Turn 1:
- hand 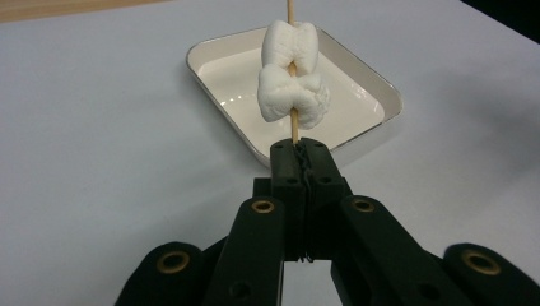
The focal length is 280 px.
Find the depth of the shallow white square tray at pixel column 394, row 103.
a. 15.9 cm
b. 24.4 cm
b

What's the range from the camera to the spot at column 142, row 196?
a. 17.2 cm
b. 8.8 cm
a

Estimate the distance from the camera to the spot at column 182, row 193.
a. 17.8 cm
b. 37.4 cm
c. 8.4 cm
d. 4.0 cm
a

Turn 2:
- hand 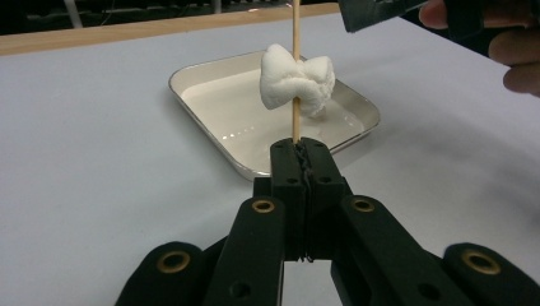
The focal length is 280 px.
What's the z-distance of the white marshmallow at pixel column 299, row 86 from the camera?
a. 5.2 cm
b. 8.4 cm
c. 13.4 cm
c

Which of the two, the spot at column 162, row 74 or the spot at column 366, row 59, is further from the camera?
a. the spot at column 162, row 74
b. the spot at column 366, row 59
b

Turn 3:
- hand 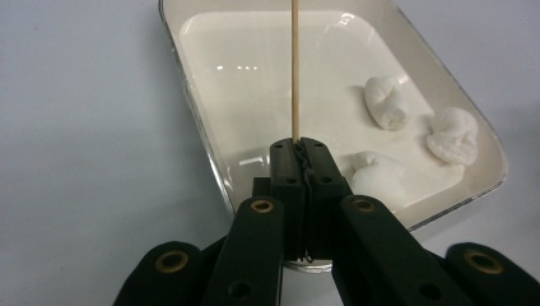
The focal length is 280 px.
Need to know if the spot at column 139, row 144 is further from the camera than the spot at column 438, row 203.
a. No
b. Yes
a

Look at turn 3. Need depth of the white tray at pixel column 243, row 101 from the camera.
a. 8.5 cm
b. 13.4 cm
b

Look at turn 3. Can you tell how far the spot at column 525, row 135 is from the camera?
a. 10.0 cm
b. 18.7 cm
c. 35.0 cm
b

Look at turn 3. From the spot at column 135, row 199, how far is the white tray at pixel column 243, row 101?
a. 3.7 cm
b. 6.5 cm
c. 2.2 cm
b

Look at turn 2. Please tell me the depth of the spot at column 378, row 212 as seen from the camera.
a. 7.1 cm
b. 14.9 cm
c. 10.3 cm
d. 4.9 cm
a

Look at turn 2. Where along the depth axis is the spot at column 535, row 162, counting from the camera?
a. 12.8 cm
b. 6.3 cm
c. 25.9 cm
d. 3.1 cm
c

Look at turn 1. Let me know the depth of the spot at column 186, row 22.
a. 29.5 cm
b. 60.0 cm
a

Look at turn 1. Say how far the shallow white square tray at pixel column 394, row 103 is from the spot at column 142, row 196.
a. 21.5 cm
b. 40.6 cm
a

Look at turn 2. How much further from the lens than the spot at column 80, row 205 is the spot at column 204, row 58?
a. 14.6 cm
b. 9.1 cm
a

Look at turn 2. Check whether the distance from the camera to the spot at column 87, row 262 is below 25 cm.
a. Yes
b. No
a

